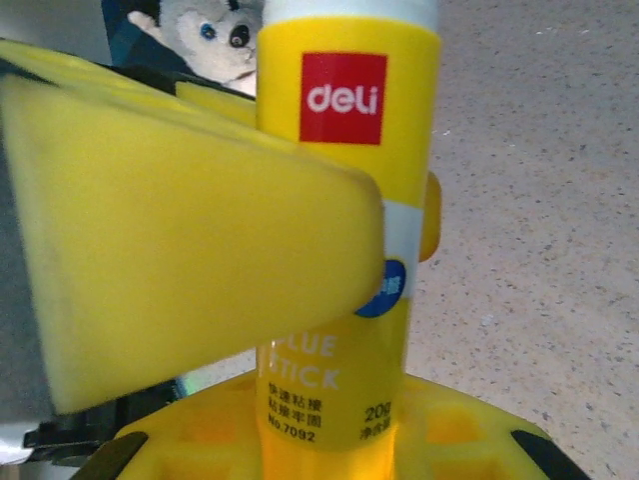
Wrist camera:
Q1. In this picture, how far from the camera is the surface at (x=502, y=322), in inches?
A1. 11.4

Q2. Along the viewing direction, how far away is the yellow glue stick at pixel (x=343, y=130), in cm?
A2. 4.5

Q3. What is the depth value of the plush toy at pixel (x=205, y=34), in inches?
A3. 14.2

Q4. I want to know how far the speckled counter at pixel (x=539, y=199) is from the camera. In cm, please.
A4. 30.5

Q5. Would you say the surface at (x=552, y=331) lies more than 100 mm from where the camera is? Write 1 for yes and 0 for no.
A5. 1

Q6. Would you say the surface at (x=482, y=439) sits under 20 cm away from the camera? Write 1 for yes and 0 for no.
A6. 1

